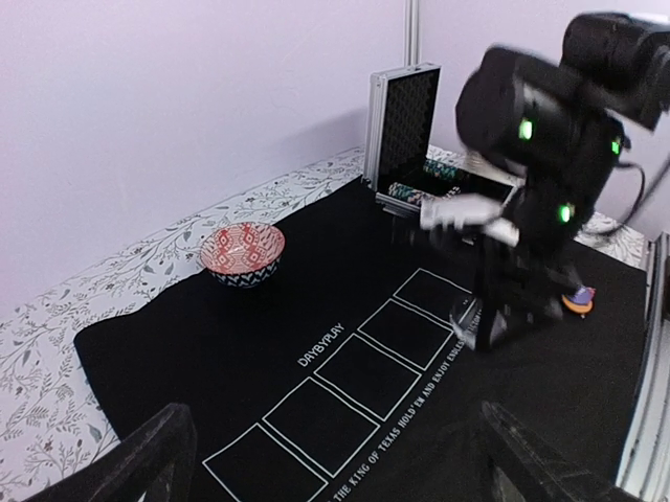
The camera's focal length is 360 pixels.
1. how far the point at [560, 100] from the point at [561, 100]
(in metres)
I'd say 0.001 metres.
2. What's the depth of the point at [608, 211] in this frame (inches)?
The point at [608, 211] sits about 24.6 inches away.
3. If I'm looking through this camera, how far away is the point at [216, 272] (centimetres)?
43.1 centimetres from the camera.
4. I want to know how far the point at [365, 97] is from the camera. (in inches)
Approximately 32.7 inches.
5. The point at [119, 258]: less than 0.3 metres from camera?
No
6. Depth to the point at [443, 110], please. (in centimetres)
89.1 centimetres or so.
